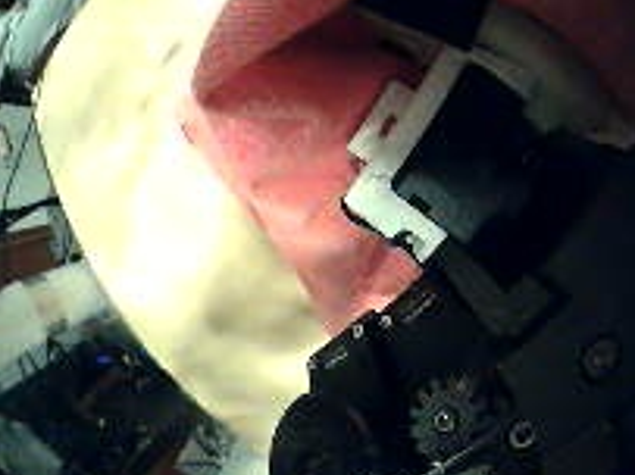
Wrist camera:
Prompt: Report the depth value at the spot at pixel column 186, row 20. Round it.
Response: 16 centimeters

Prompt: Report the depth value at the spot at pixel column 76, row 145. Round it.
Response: 22 centimeters

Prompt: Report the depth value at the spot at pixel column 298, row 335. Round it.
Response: 25 centimeters

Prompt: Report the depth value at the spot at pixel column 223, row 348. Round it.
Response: 27 centimeters

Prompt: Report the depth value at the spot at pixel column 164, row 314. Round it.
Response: 27 centimeters

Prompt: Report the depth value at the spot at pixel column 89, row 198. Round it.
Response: 24 centimeters

